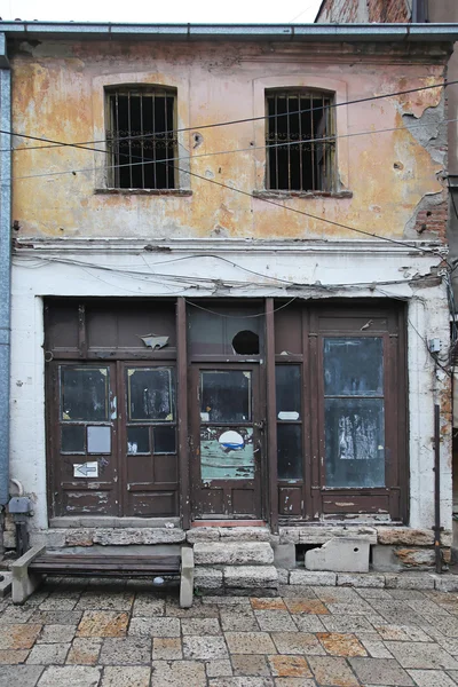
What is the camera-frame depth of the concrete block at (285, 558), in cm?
657.0
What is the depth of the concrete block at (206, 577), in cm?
586.7
